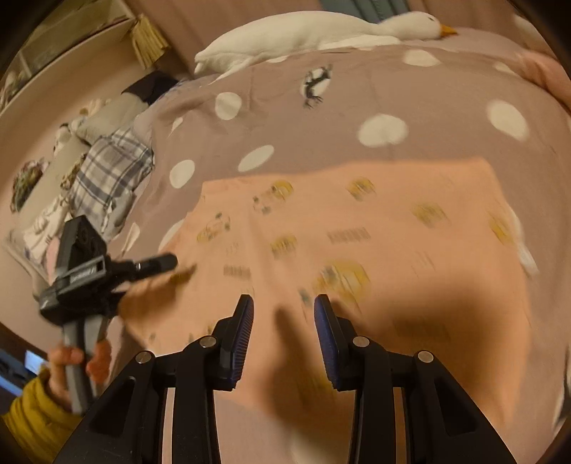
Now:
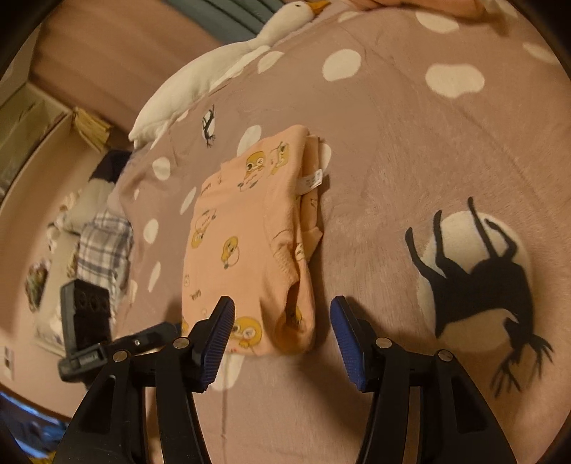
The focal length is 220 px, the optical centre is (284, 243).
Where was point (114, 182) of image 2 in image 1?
[149, 103]
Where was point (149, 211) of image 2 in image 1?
[187, 149]
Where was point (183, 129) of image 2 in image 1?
[271, 74]
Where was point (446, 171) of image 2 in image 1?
out of view
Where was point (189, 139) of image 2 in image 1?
[279, 87]
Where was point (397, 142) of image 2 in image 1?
out of view
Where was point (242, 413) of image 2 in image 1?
out of view
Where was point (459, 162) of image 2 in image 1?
out of view
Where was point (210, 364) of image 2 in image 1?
on the gripper
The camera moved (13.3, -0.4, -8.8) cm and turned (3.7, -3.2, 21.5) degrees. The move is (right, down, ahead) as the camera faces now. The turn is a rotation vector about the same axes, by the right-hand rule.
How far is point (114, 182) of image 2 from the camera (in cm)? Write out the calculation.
In image 1: (149, 103)
Lens distortion: too large to triangulate
Estimated depth ≈ 100.0 cm
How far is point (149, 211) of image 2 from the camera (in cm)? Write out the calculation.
In image 1: (187, 149)
Lens distortion: too large to triangulate
Estimated depth ≈ 52.5 cm
